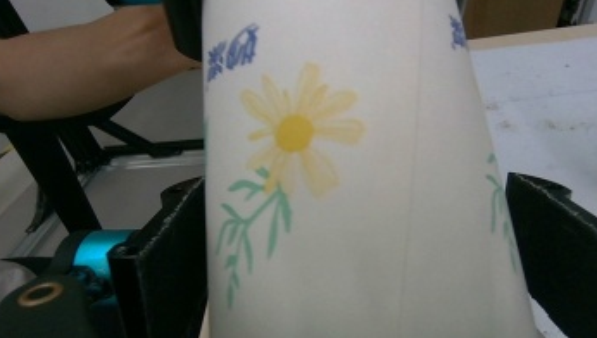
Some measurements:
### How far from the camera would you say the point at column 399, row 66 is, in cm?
Roughly 6.3 centimeters from the viewpoint.

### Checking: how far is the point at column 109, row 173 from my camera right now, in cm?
167.2 centimeters from the camera.

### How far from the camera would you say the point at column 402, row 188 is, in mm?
Roughly 60 millimeters from the viewpoint.

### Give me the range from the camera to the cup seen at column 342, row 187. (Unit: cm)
I'd estimate 6.1 centimeters.

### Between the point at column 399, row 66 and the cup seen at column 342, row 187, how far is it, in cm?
I get 2.3 centimeters.

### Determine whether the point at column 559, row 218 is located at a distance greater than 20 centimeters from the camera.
nope

